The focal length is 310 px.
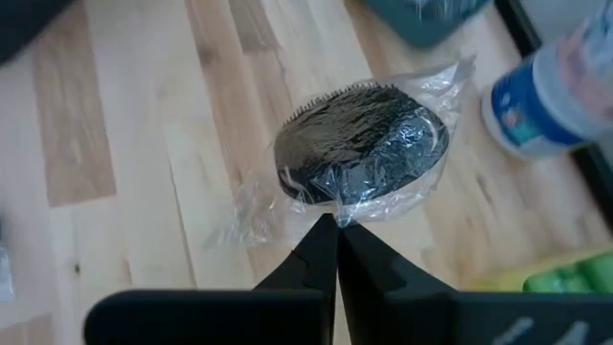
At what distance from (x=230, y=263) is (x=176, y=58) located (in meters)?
0.196

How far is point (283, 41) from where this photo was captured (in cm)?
32.8

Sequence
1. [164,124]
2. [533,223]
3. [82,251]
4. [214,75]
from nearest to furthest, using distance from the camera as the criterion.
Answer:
[82,251] → [164,124] → [214,75] → [533,223]

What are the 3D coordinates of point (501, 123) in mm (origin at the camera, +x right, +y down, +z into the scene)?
(213, -56, 337)

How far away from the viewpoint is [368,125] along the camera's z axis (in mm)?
112

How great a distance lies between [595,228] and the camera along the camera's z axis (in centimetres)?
35.6

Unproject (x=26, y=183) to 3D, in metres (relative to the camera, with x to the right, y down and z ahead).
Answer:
(-0.213, 0.007, 0.235)

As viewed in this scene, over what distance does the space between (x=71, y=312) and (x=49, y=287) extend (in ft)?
0.080

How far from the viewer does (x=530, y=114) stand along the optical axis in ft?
1.009

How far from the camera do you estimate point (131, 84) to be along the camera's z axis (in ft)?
0.907

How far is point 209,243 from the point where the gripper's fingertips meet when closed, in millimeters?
174

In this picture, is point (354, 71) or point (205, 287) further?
point (354, 71)

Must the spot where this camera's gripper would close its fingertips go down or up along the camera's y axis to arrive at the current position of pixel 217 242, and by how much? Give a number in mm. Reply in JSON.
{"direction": "down", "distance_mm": 37}

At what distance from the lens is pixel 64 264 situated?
226mm

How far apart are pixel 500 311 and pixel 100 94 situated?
0.319 m

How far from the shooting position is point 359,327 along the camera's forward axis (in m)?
0.076

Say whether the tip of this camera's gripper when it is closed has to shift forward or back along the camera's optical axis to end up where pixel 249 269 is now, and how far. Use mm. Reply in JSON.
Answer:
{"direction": "forward", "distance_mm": 147}

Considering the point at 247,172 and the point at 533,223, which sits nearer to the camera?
the point at 247,172

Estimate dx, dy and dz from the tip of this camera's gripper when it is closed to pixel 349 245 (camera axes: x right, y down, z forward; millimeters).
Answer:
(1, 0, -27)

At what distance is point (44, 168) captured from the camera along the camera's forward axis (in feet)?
0.791

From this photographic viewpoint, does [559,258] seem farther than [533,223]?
No

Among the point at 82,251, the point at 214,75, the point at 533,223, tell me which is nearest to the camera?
the point at 82,251

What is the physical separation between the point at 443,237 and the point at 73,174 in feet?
1.091

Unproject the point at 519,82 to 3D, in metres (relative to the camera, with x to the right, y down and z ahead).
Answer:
(0.218, -0.094, 0.315)

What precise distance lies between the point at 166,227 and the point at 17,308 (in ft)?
0.346

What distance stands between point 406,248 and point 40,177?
313mm

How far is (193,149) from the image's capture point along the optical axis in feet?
0.896
